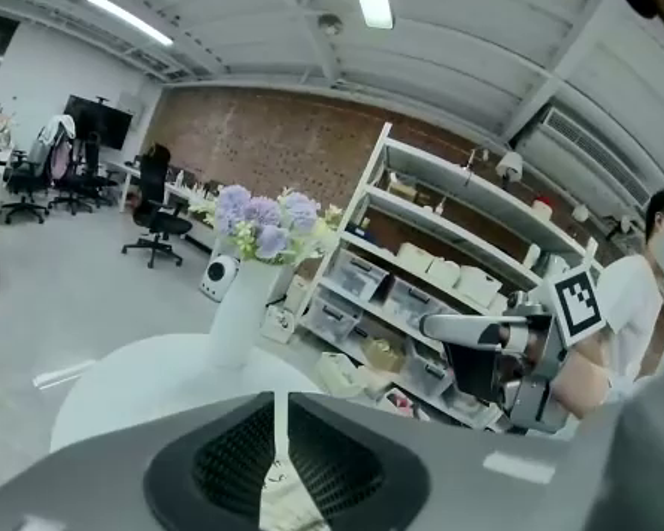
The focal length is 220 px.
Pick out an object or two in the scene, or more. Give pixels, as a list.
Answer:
- bag (296, 516)

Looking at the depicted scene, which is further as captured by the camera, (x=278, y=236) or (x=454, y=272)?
(x=454, y=272)

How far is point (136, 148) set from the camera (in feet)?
10.596

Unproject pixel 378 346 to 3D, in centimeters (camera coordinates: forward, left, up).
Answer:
(181.8, -39.7, -66.3)

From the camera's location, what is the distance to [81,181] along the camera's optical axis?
1896mm

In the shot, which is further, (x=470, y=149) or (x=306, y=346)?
(x=470, y=149)

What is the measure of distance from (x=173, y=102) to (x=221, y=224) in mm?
5020

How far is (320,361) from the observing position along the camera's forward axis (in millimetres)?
1731

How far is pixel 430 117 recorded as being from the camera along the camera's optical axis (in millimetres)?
2206

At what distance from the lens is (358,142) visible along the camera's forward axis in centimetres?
247.9

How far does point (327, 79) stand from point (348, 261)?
7.693 ft

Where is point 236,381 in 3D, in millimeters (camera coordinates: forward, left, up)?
(361, 172, -217)

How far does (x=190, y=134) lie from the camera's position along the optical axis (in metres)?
3.016

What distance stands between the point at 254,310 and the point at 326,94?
10.063ft

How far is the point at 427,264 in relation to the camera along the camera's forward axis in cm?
174.1

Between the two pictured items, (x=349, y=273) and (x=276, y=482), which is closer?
(x=276, y=482)

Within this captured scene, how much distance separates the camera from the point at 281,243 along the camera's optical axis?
0.299m

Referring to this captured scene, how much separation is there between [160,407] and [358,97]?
121.93 inches
